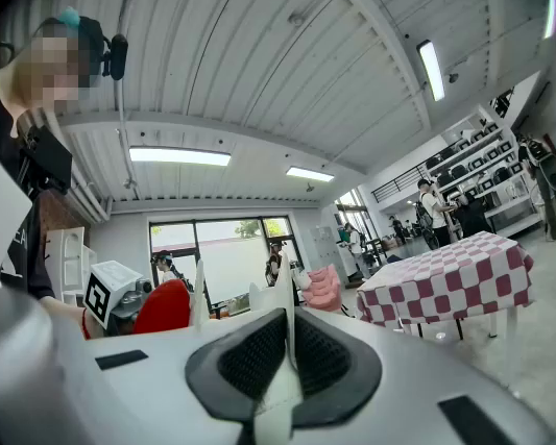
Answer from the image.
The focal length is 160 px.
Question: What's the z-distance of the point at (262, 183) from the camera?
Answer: 356.7 centimeters

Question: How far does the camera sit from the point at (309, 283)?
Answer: 253.9 centimeters

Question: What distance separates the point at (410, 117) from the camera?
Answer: 227.0 centimeters

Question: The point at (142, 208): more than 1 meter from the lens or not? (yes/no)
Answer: Yes

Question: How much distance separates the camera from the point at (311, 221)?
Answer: 512.1 centimeters

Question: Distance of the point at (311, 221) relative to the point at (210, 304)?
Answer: 377.5 centimeters

